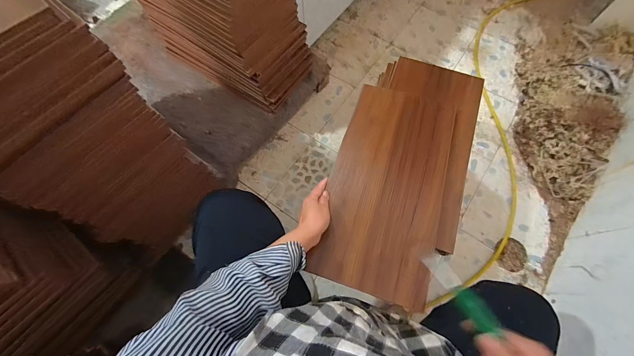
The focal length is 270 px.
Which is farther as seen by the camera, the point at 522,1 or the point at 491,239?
the point at 522,1

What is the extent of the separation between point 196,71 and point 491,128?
1.188 meters

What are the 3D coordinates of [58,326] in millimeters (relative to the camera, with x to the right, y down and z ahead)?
(-501, 287, 526)

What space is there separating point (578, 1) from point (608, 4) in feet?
0.646

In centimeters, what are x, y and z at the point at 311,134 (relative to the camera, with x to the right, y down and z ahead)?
(-2.3, -17.3, 108.4)

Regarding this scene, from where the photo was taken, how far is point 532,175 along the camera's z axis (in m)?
1.007

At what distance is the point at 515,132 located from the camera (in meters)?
1.074

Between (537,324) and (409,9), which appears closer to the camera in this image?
(537,324)

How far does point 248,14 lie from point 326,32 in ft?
2.386

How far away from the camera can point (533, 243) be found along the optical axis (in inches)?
36.67

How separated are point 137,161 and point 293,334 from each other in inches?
18.54

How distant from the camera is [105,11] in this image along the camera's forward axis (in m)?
1.336

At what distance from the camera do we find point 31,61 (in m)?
0.326

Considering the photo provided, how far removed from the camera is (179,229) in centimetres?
75.2

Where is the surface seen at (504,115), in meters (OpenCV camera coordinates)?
(0.765, -0.256, 1.113)

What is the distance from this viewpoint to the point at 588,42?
122.5 centimetres

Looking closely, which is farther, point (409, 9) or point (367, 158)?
point (409, 9)

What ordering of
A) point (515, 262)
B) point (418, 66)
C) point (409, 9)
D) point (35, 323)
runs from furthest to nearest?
point (409, 9), point (515, 262), point (418, 66), point (35, 323)

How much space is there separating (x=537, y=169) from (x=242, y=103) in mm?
1128

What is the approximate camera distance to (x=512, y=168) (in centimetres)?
101.3

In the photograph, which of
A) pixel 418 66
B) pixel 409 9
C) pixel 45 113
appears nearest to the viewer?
pixel 45 113

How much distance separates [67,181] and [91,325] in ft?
1.423

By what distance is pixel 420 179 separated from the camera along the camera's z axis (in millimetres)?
592
